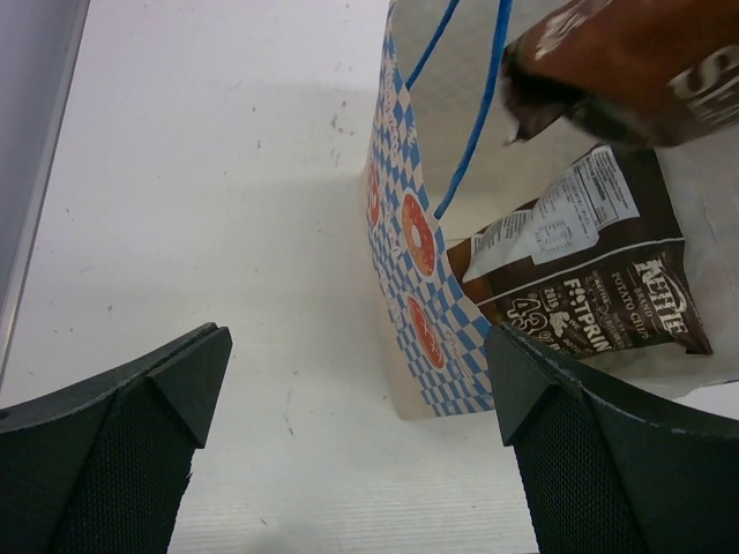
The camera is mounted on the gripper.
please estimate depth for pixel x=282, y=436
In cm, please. Approximately 42.5 cm.
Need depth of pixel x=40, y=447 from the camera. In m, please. Close to 0.066 m.
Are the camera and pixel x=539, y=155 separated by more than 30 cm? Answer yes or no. Yes
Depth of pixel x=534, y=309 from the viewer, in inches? Looks like 13.3 in.
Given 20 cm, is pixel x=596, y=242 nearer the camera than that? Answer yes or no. No
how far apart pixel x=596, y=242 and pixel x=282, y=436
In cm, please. My estimate is 32.0 cm.
